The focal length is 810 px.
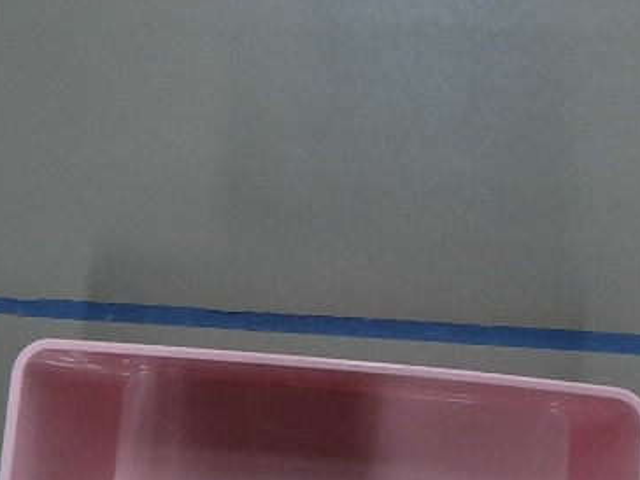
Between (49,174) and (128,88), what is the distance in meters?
0.06

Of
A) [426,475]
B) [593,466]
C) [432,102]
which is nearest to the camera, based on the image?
[593,466]

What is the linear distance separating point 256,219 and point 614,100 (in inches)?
7.60

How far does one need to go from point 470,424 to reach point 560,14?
0.709 ft

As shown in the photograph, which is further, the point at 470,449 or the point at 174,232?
the point at 174,232

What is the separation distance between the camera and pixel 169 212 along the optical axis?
16.88 inches

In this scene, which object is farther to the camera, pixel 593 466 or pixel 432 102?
pixel 432 102

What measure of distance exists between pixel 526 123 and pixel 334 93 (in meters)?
0.10

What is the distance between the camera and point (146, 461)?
40.5cm

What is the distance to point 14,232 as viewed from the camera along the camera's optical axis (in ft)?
1.43

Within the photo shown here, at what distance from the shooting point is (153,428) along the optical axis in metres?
0.41

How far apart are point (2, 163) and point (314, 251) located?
6.91 inches

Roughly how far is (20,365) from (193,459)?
4.65 inches

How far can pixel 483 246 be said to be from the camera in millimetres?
409

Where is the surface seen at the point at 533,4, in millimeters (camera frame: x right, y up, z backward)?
(112, 123, -427)

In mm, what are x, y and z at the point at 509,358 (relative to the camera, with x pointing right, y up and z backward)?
(94, -59, -399)

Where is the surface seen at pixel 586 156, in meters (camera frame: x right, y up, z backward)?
(0.135, 0.042, -0.411)

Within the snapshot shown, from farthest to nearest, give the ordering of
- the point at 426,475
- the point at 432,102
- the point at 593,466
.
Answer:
the point at 432,102 → the point at 426,475 → the point at 593,466

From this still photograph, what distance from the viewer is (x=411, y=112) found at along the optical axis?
0.42 m

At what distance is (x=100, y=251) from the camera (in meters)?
0.43

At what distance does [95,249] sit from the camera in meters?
0.43

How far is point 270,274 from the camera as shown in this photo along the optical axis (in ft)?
1.37
